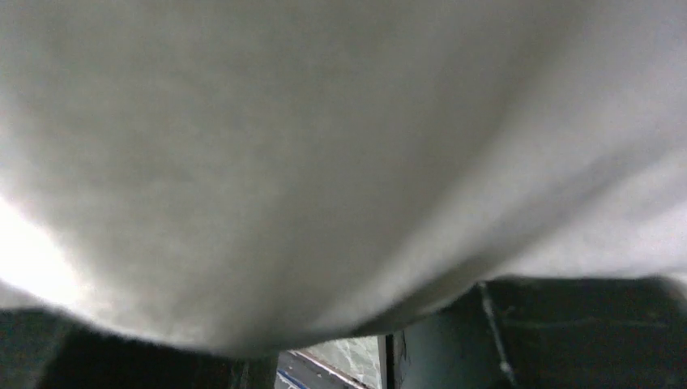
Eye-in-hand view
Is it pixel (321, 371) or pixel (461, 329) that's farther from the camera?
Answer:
pixel (321, 371)
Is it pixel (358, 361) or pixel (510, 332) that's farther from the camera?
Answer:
pixel (358, 361)
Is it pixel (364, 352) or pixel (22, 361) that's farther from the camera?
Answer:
pixel (364, 352)
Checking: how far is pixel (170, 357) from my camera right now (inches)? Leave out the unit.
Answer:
1.5
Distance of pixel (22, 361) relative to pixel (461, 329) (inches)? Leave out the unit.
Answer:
1.6
